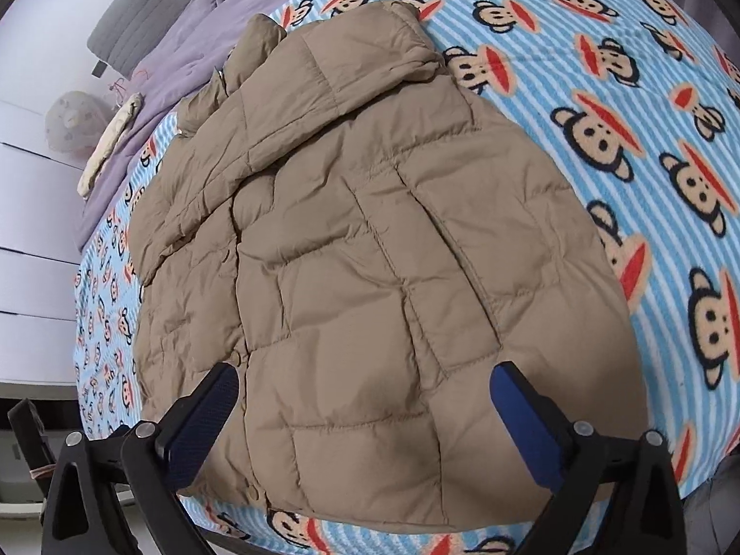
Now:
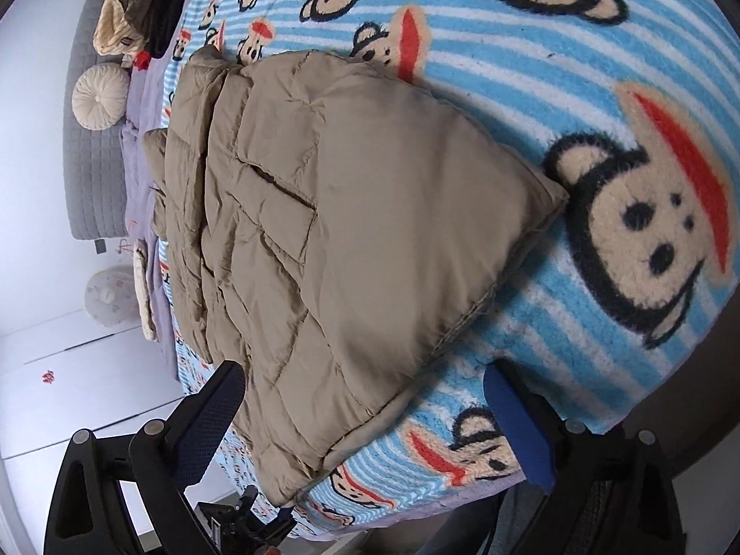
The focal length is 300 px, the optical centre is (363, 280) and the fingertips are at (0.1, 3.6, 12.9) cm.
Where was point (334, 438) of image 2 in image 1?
[350, 516]
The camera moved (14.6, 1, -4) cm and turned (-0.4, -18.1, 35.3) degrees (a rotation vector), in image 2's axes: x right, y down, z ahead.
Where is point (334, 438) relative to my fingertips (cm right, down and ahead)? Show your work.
In image 1: (350, 516)
Lens distortion: too large to triangulate
Depth ≈ 16.3 cm
Right of the camera ≈ -1.7 cm
Down from the camera ≈ 9.6 cm
From the fingertips = (right, down, depth) - fingertips = (-1.7, 9.6, 16.3) - (0.1, 3.6, 12.9) = (-1.8, 6.0, 3.4) cm
If I closed now, would that point be between the fingertips? no
